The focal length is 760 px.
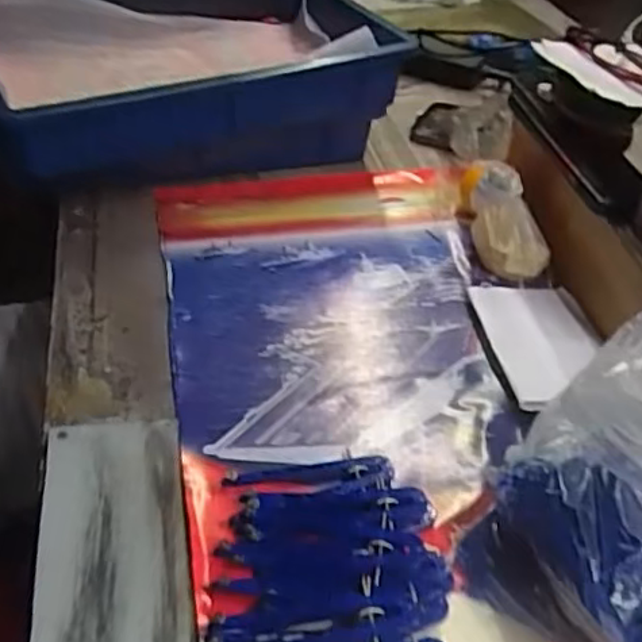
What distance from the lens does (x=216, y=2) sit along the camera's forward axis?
3.120ft

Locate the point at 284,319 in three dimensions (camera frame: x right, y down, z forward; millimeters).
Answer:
(-33, -1, 688)

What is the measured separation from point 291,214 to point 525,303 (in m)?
0.264

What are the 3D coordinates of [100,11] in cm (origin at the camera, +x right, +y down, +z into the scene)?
(-26.3, -37.0, 88.5)

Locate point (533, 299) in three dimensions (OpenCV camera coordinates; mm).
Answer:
(201, -21, 722)

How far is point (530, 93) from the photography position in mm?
769

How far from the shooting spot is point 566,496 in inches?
17.94

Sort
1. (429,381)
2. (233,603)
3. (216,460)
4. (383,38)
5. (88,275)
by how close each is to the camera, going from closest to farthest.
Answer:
(233,603), (216,460), (429,381), (88,275), (383,38)

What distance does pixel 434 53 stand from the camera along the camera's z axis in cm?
108.5

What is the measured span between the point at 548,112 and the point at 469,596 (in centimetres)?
48.1

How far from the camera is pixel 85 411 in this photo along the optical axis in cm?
58.6

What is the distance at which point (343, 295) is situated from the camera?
723 mm

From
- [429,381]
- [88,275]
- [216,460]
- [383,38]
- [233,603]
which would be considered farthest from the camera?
[383,38]

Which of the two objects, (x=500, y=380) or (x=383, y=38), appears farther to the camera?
(x=383, y=38)

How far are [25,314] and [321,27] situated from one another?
0.504 metres

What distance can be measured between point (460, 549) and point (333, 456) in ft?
0.371

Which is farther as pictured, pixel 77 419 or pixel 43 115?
pixel 43 115

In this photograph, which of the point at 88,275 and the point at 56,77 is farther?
the point at 56,77

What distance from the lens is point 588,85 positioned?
25.13 inches

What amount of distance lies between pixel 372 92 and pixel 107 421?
46.7 centimetres

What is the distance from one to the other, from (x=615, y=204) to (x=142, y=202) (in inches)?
19.24

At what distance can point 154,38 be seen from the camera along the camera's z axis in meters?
0.883

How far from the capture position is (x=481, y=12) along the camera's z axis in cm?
127.2
